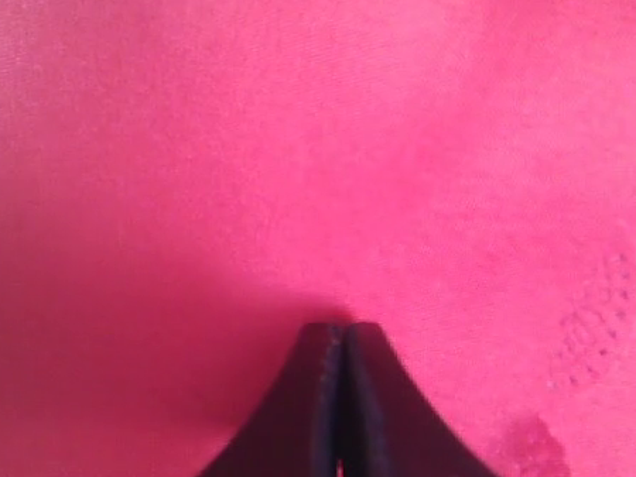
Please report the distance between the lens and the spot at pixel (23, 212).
I'd estimate 108 millimetres.
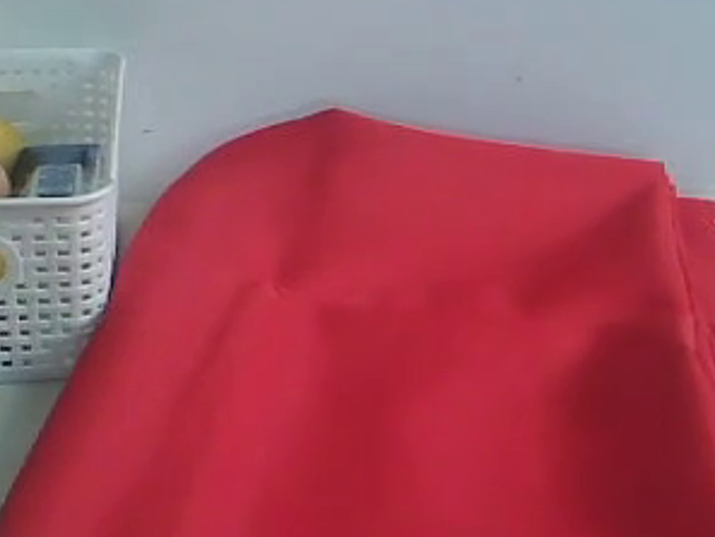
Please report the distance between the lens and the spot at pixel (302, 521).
I'd estimate 426 millimetres.
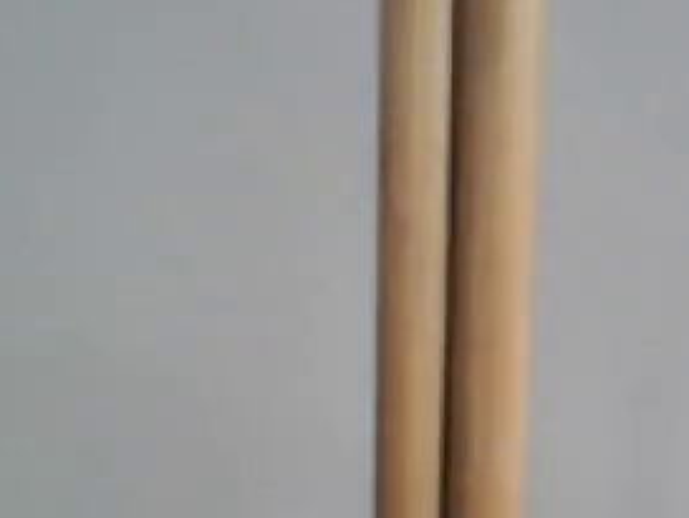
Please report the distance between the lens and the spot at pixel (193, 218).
I'd estimate 435 millimetres.
